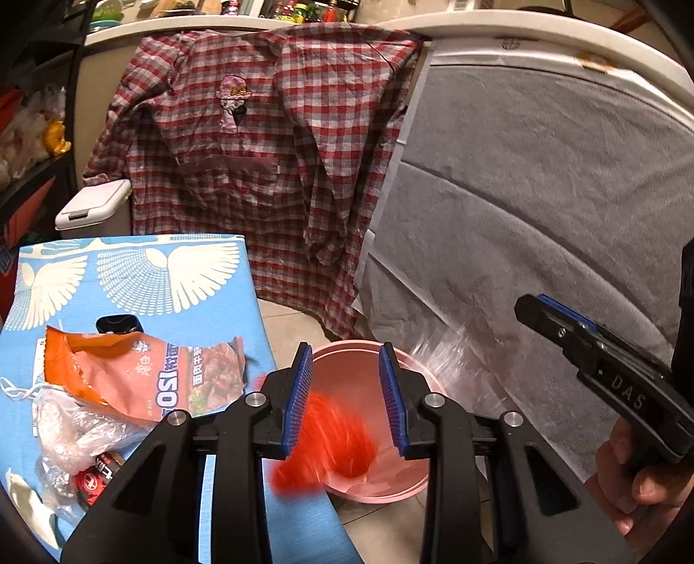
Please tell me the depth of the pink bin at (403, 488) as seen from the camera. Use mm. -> About 257 mm from the camera.
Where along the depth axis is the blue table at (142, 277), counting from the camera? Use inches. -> That's 13.0 in.
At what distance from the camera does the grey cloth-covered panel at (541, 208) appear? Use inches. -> 9.2 in, roughly.
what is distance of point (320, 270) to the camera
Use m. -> Somewhere near 0.714 m.
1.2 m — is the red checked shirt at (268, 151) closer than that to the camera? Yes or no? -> Yes
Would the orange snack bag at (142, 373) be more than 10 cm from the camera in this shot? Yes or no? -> Yes
